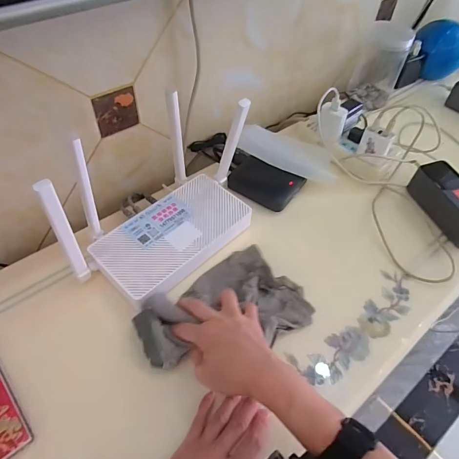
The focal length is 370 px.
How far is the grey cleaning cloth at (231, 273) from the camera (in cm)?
44.4
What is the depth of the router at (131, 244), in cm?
45.2
